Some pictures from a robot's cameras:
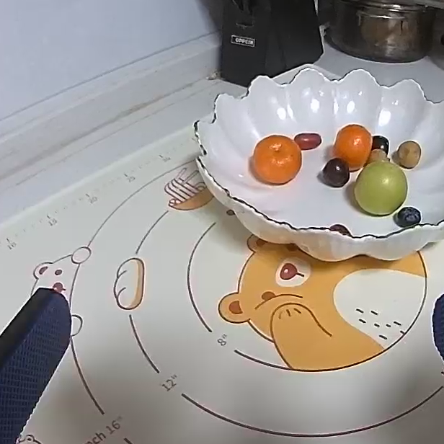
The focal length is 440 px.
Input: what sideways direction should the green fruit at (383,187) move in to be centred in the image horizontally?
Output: left
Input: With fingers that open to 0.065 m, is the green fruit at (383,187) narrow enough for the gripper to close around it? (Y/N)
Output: Y
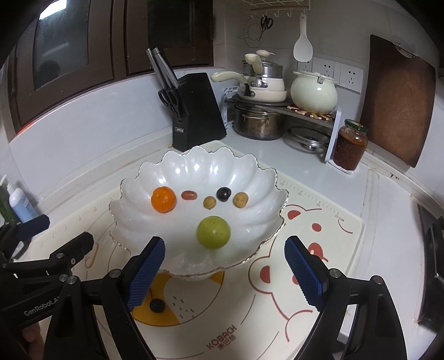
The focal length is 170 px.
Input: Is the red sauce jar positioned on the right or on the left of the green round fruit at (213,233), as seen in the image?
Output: right
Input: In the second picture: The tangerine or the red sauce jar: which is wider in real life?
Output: the red sauce jar
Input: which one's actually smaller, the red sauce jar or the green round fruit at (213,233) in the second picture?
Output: the green round fruit
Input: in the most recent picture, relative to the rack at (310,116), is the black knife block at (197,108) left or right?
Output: left
